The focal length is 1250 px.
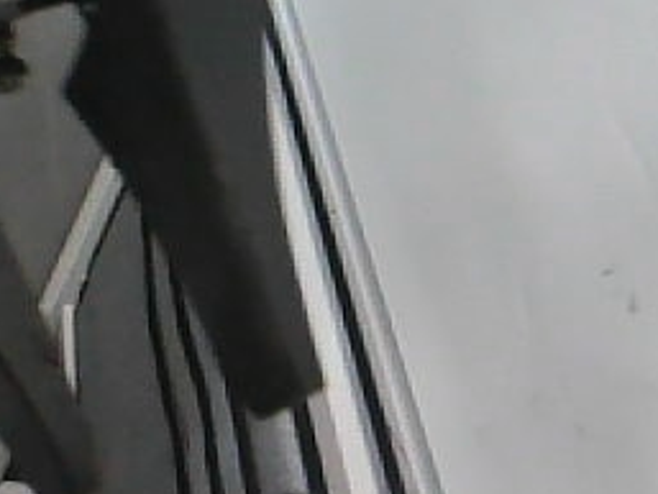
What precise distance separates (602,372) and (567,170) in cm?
8.1

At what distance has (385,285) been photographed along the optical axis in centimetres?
56.9

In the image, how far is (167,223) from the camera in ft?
0.609

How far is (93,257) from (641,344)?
0.678 metres

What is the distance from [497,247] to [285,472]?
6.83 inches

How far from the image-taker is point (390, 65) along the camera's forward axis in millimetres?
612

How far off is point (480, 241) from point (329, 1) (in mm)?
238

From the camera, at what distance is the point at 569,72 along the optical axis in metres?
0.478

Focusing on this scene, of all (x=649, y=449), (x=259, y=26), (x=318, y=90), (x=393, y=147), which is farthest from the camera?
(x=318, y=90)

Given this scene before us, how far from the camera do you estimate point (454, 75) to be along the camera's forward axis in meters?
0.554

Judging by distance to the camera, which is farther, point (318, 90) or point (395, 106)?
point (318, 90)

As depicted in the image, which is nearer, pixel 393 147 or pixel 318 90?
pixel 393 147

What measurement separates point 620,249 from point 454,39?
16.8cm

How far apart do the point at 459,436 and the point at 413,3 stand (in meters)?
0.220

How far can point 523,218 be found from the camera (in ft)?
1.582

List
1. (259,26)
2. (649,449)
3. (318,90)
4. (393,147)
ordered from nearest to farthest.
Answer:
(259,26), (649,449), (393,147), (318,90)

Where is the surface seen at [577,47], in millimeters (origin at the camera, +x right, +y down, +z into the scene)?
(91, -74, 477)

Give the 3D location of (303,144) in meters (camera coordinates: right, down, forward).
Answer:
(-0.014, -0.056, 0.685)

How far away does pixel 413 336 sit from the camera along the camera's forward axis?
53.8 centimetres

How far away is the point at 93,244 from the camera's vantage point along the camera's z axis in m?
1.014

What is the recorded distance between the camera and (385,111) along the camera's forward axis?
605 mm

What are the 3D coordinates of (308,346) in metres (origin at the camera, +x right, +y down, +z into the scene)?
(-0.003, 0.014, 0.173)

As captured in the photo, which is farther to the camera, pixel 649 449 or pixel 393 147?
pixel 393 147
